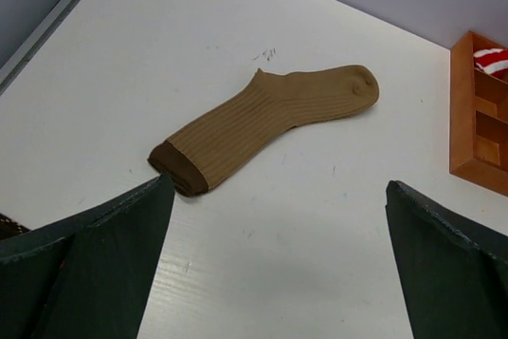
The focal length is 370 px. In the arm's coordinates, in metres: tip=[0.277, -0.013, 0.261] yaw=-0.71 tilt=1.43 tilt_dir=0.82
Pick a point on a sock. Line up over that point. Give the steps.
Sock: pixel (213, 145)
Going straight down, the gripper lands at: (202, 290)
Error right in the image ≈ -0.011 m (measured parallel to the ground, though from here the point appears right of the landing spot)
Error up in the image ≈ 0.150 m
Image right, in the arm's axes = (cos(yaw), sin(yaw)) = (cos(-0.71), sin(-0.71)) = (0.758, -0.652)
Image up, in the arm's axes = (-sin(yaw), cos(yaw)) = (0.652, 0.758)
Move = error right × image right + error up × image up = -0.011 × (0.758, -0.652) + 0.150 × (0.652, 0.758) = (0.089, 0.121) m
Target = tip + move = (0.277, -0.013) + (0.089, 0.121) = (0.366, 0.108) m
Distance to move = √(0.089² + 0.121²) = 0.150 m
Lined up already (within 0.02 m)? 0.150 ≥ 0.02, so no
